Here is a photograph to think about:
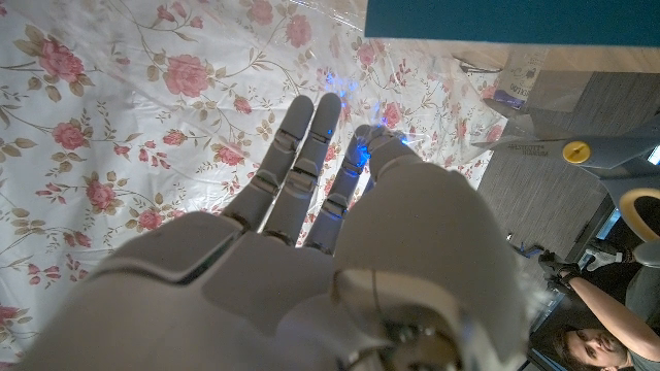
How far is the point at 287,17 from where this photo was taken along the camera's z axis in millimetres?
546

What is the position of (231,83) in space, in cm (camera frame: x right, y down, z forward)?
(-24.7, -24.3, 55.1)

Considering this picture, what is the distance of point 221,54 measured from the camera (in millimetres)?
516

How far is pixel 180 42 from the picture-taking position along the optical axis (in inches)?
18.79

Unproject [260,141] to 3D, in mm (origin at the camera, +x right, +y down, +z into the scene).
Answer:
(-207, -133, 639)

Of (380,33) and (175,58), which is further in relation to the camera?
(175,58)

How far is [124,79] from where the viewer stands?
18.19 inches

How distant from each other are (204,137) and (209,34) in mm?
209

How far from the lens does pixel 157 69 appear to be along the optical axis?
0.476 meters

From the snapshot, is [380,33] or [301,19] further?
[301,19]

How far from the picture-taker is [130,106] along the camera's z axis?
479 millimetres

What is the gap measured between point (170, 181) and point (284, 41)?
42.3cm

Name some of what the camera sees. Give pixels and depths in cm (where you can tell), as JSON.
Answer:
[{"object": "scissors", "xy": [578, 153]}, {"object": "box", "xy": [463, 19], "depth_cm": 9.4}, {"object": "person", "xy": [588, 345]}]

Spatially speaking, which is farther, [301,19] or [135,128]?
[301,19]

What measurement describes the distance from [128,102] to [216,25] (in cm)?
23.6

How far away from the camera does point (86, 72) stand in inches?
17.41

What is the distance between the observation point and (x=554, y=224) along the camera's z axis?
1.491 m

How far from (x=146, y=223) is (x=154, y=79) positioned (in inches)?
12.45
